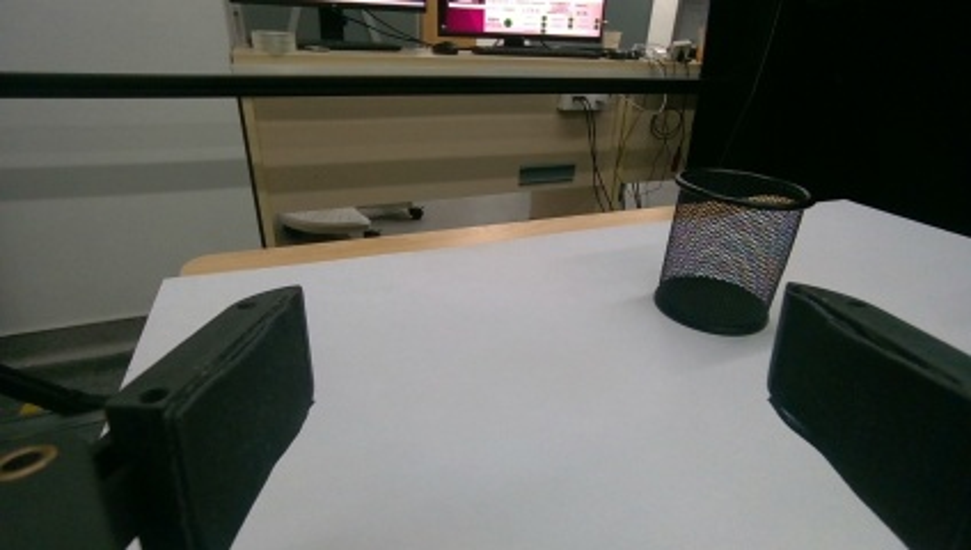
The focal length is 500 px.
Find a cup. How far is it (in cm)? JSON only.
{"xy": [740, 209], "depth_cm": 31.3}
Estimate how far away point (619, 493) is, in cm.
22.4
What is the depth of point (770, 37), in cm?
132.8
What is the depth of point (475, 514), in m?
0.211
